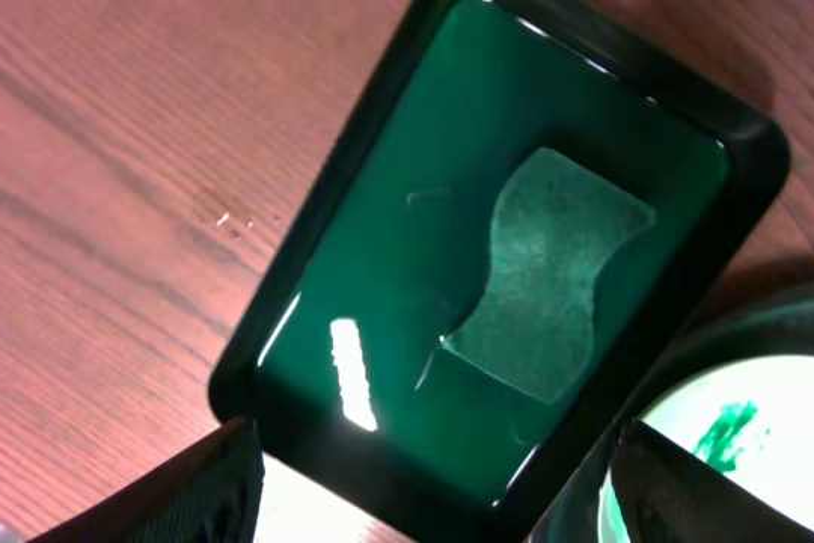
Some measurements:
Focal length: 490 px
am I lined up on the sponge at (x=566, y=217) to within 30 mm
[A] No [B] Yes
[A]
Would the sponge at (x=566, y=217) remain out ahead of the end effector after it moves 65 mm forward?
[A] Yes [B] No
[A]
